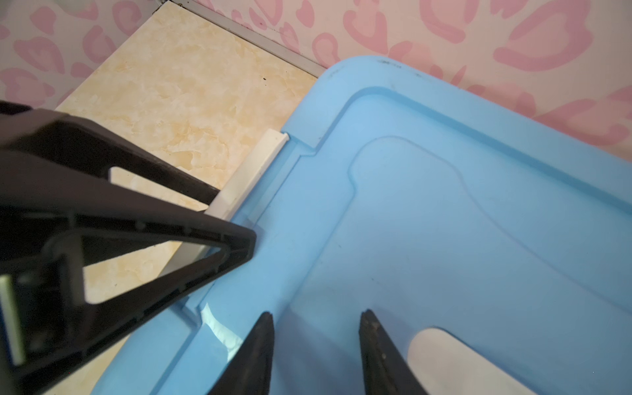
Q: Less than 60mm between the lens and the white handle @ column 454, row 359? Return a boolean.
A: False
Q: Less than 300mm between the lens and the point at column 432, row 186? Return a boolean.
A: True
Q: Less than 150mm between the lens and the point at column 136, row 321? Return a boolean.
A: True
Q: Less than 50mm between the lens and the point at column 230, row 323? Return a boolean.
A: False
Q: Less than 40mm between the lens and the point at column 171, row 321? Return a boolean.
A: False
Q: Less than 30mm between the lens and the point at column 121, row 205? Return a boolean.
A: False
